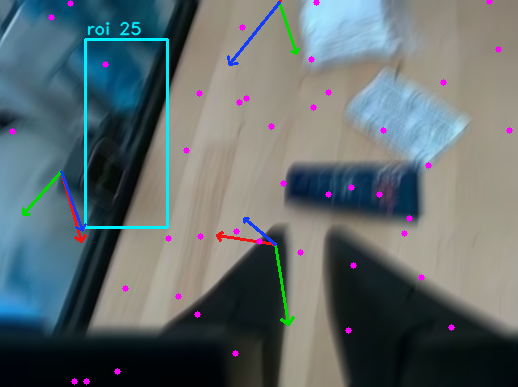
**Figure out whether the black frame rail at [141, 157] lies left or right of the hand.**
left

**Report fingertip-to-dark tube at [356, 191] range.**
approximately 213 mm

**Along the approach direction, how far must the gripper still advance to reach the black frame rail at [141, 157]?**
approximately 293 mm

